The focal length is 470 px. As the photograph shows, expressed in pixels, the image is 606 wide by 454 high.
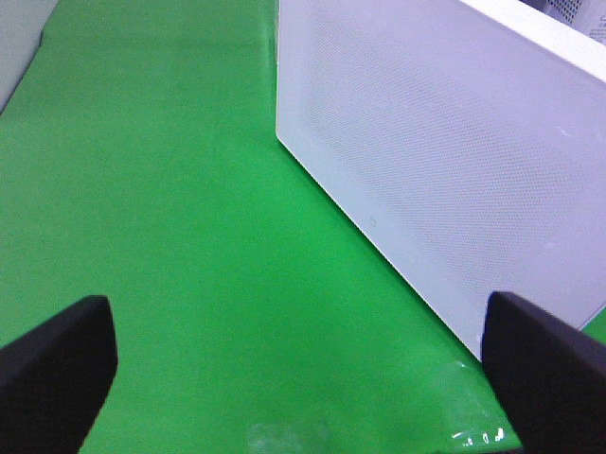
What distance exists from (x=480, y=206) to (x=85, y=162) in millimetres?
421

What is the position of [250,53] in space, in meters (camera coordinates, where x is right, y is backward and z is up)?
(-0.074, -0.684, 0.224)

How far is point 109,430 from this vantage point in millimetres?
349

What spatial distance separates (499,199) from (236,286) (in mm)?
240

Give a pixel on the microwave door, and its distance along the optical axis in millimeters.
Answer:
(445, 161), 332 millimeters

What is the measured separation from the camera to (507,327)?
10.9 cm

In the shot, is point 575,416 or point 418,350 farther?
point 418,350

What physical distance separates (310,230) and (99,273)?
0.203 m

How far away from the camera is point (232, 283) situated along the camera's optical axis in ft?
1.422

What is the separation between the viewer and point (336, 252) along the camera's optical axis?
46.1 centimetres

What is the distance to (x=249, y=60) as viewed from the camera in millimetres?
673

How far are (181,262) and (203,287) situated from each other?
0.116 feet

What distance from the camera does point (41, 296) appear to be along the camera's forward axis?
0.417m

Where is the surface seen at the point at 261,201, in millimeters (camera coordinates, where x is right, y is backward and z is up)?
(-42, -500, 5)

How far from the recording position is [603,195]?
0.800 feet

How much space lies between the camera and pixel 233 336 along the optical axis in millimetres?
400

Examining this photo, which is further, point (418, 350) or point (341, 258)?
point (341, 258)

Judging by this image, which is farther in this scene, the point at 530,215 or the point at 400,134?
the point at 400,134
